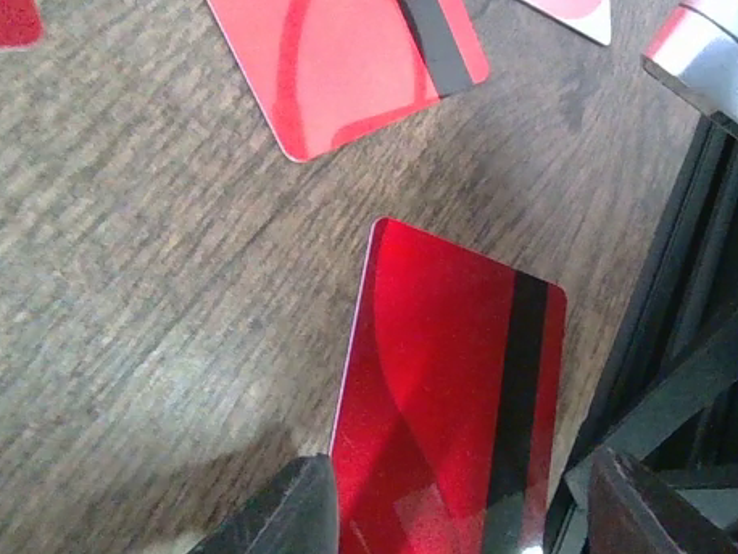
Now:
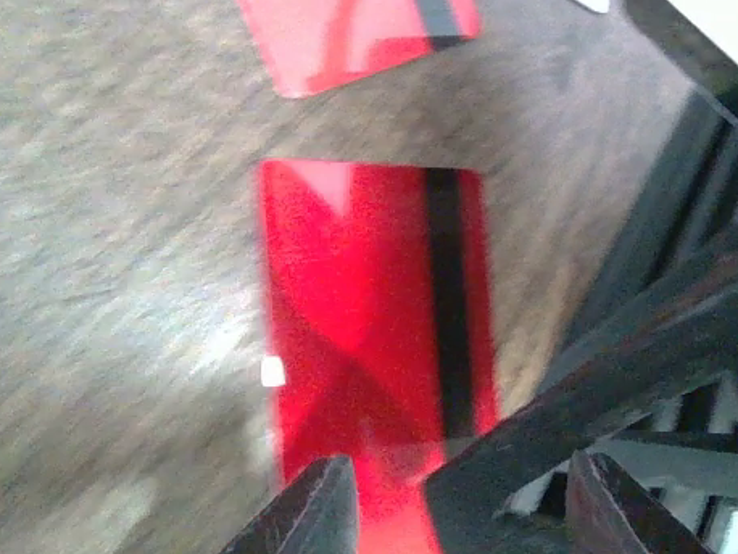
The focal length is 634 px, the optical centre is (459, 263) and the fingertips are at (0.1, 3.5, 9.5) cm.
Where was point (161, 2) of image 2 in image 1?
[143, 66]
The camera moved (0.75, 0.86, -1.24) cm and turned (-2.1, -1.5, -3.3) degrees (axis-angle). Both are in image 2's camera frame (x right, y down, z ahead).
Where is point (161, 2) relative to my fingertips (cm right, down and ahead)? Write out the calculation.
Match in image 1: (143, 66)
Lens distortion: small, but the shift is too small to rely on once the turn is undone
Estimated depth ≈ 10.1 cm
Right of the camera = (x - centre x) * depth / focal length = (161 - 459) * 10.1 / 634 = -4.7 cm
Down from the camera = (y - centre y) * depth / focal length = (2 - 263) * 10.1 / 634 = -4.2 cm
From the fingertips = (right, down, depth) - fingertips = (-4.7, -4.2, 10.1) - (0.1, 3.5, 9.5) = (-4.8, -7.7, 0.6) cm
Between the fingers? no
